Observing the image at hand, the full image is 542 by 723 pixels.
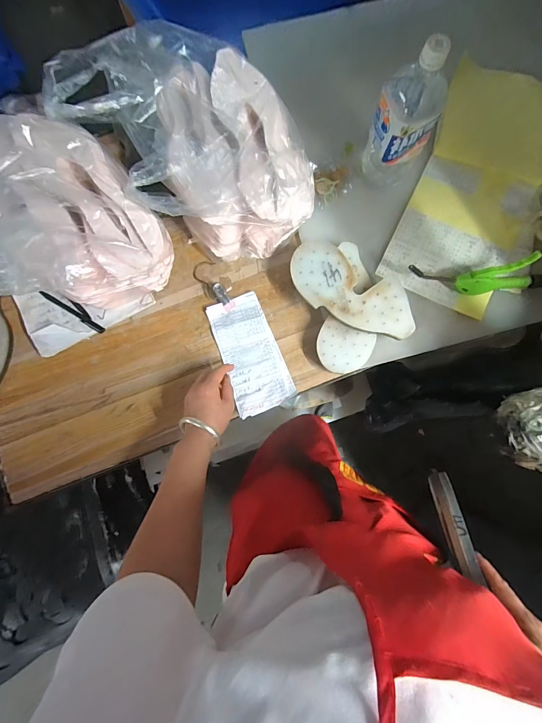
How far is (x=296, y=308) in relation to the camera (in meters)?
0.59

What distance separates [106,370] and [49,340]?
0.335ft

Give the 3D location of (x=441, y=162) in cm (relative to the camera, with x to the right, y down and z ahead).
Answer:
(30.4, -35.4, 59.0)

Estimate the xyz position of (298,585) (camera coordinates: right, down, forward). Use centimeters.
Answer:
(2.6, 21.3, 31.6)

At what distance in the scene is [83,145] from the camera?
46.6 centimetres

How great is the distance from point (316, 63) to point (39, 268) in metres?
0.64

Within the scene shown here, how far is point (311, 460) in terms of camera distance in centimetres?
53.7

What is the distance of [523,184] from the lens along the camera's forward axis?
564mm

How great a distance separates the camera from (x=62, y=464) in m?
0.55

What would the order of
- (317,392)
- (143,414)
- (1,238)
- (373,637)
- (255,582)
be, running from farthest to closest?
1. (317,392)
2. (143,414)
3. (1,238)
4. (255,582)
5. (373,637)

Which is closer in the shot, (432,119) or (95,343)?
(432,119)

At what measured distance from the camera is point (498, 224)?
0.59m

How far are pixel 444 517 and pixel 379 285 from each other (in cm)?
34.4

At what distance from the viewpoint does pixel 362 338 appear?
54.8 cm

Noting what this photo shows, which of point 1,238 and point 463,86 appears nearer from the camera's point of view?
point 1,238

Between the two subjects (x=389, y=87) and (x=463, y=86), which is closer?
(x=389, y=87)

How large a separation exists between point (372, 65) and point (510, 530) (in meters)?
1.43

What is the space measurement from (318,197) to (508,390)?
0.44 metres

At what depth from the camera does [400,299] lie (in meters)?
0.53

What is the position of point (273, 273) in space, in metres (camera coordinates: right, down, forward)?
(0.004, -0.159, 0.601)

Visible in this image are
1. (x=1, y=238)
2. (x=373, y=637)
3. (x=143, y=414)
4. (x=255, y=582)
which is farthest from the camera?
(x=143, y=414)

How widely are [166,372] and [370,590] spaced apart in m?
0.46

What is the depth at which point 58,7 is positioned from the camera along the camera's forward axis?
1.48 metres
